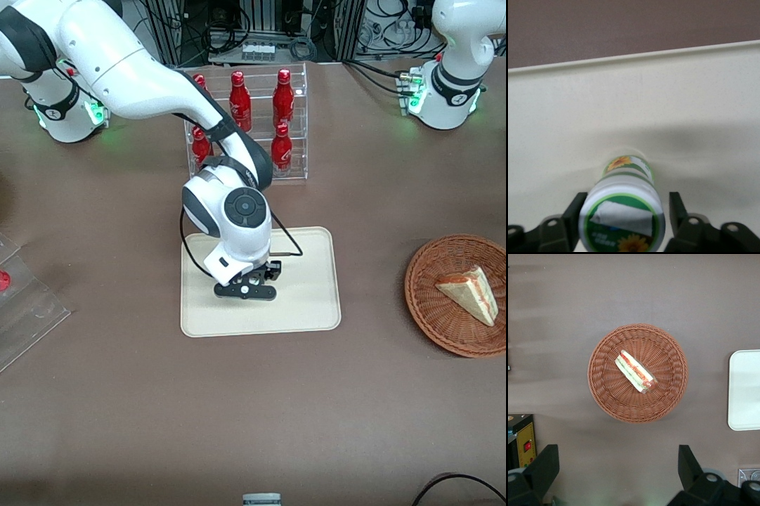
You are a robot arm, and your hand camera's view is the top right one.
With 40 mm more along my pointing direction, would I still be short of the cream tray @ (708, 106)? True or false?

True

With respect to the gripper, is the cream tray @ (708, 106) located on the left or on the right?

For the cream tray @ (708, 106), it's right.

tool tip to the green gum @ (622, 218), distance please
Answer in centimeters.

Distance is 3.1 cm.

